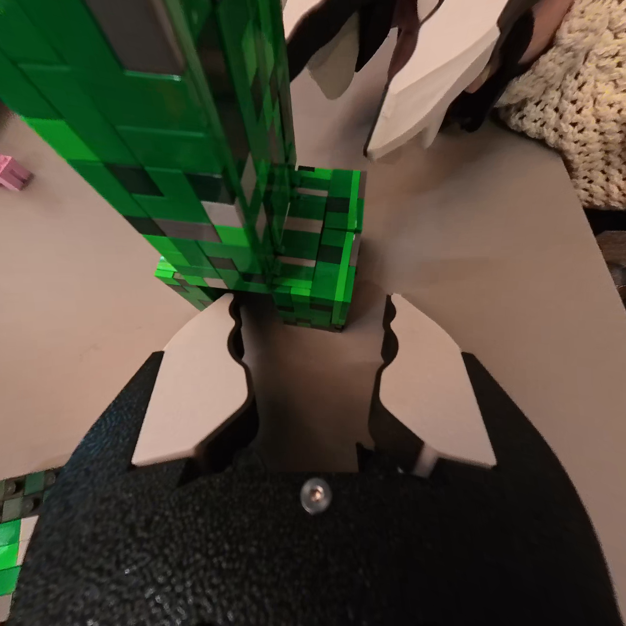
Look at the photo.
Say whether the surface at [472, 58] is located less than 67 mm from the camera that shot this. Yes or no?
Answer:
No.
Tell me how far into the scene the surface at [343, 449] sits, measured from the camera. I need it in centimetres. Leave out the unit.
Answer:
13.0
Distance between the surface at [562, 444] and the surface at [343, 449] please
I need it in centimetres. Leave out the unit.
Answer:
10.8
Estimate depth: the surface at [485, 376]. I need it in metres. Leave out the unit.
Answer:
0.080
